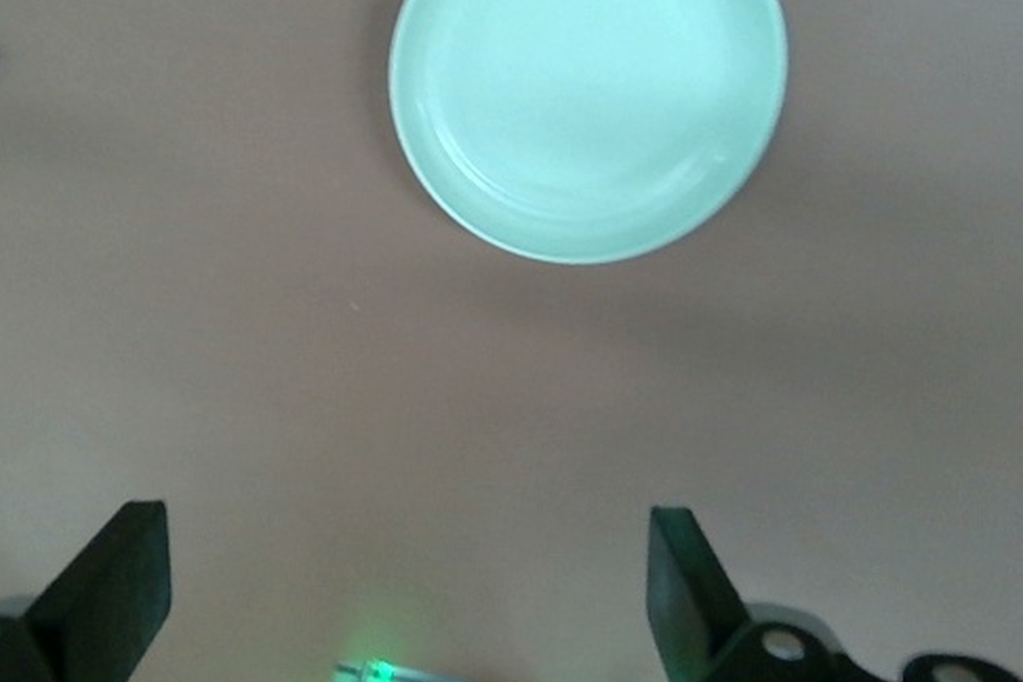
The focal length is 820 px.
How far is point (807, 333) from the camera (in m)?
0.497
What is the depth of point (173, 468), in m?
0.546
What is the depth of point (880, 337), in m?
0.497
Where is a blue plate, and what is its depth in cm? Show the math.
Position in the image: (588, 51)
Endpoints: (390, 68), (786, 68)
Span in the image = 786 - 390 = 396 px
True span: about 19.8 cm
Depth = focal length * true span / span in the image = 820 * 19.8 / 396 = 41.0 cm
